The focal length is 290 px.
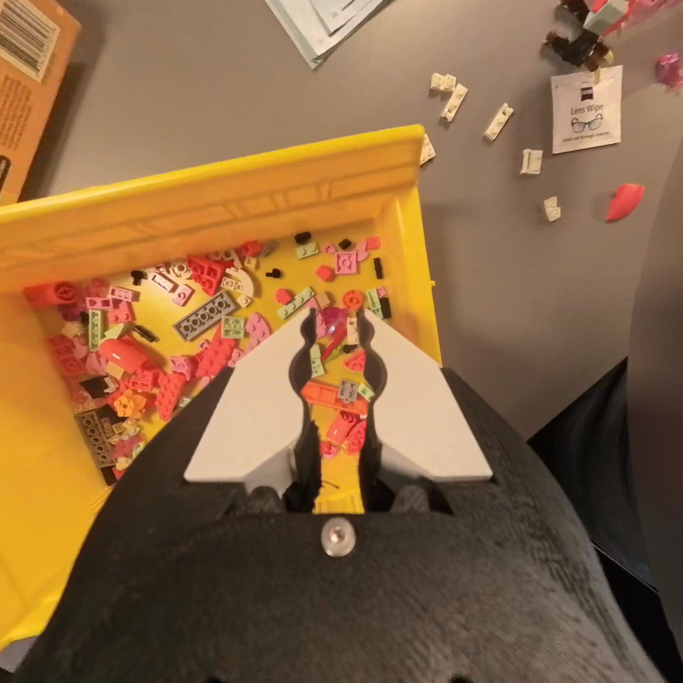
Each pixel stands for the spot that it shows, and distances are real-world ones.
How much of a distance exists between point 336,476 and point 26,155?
1.020ft

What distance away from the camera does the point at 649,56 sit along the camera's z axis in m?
0.208

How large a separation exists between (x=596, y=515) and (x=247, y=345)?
1.279 ft

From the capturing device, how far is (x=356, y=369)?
0.234 meters

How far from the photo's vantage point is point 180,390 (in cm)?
22.0

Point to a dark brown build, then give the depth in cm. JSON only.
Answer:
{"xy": [576, 48], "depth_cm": 19.5}

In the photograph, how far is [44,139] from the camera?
19.2cm

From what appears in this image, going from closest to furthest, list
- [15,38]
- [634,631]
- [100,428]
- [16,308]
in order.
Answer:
[15,38] → [16,308] → [100,428] → [634,631]

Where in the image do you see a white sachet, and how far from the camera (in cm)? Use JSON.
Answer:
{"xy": [586, 109], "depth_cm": 21.0}

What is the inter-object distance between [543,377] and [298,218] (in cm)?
24.5

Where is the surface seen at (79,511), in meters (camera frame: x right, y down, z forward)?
(-0.198, 0.128, 0.217)

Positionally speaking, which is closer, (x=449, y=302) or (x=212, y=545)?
(x=212, y=545)

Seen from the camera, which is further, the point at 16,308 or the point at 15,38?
the point at 16,308

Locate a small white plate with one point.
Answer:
(353, 329)

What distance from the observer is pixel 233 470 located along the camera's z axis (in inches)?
2.54

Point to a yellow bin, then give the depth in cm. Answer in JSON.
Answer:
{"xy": [229, 207], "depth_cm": 14.4}

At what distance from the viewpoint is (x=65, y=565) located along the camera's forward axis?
0.660 feet

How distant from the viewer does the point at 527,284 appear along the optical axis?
23.7cm

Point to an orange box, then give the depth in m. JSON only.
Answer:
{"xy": [26, 92], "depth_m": 0.169}

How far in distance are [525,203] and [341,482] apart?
0.271m

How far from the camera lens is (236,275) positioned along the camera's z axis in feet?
0.686

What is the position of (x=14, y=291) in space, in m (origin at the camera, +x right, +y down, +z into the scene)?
(-0.226, -0.034, 0.198)
